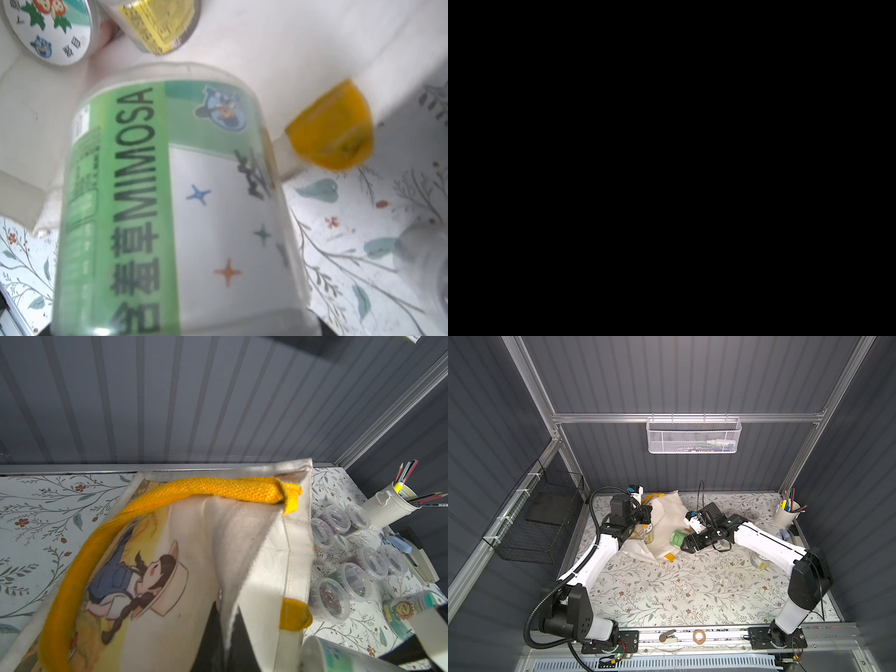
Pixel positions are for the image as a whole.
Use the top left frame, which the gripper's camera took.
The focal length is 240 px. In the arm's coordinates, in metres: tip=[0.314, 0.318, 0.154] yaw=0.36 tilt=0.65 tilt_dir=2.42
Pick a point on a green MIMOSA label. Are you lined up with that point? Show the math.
Green MIMOSA label: at (175, 217)
Spot straight below the gripper: (245, 260)
Offset right in the picture ≈ 0.006 m (measured parallel to the ground, though from here the point appears left of the landing spot)
Offset up in the picture ≈ 0.039 m
Picture right, in the arm's axes = (cos(yaw), sin(yaw)) = (cos(0.36), sin(0.36)) = (0.936, 0.352)
Picture up, in the arm's axes = (-sin(yaw), cos(yaw)) = (-0.352, 0.936)
Move = offset right × picture right + offset up × picture up = 0.006 × (0.936, 0.352) + 0.039 × (-0.352, 0.936) = (-0.008, 0.039) m
Target = tip + move = (0.314, 0.318) + (-0.008, 0.039) = (0.306, 0.357) m
Distance to move = √((-0.008)² + 0.039²) = 0.040 m
Lined up (within 0.02 m)? 0.040 ≥ 0.02, so no
